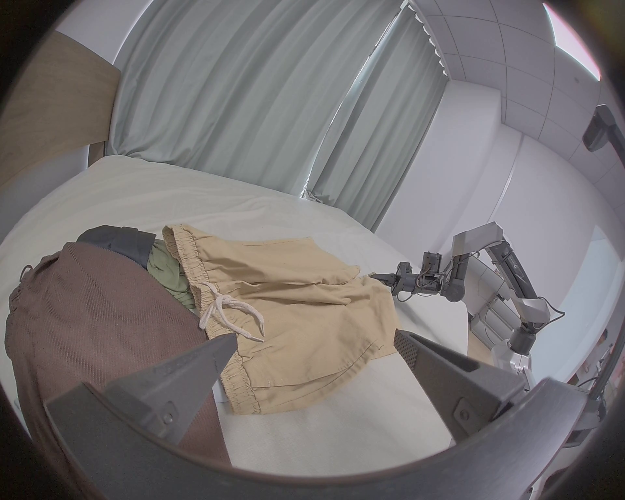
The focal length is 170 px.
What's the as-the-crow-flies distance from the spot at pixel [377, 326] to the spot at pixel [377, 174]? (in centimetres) 178.3 cm
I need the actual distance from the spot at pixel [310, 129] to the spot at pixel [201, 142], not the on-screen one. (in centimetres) 77.1 cm
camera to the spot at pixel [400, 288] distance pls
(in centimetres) 44.2 cm
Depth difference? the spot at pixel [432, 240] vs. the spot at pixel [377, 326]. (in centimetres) 151.4 cm
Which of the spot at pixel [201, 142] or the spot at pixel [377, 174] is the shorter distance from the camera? the spot at pixel [201, 142]
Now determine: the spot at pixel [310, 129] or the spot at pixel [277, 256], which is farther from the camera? the spot at pixel [310, 129]
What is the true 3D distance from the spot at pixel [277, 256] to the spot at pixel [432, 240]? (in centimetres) 219.5 cm
